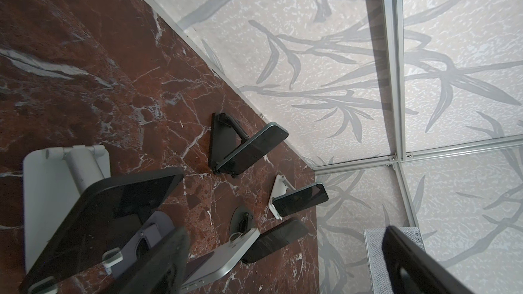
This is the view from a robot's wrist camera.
Operator: Along the direction of approach, how far does the back phone near 265,140 lie ahead of the tips? Give it in inches. A rough figure will do. Return JSON.
Robot: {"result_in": 11}
Operator: Are the gripper and the back phone near 265,140 aligned to within 2 inches? Return JSON.
Robot: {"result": false}
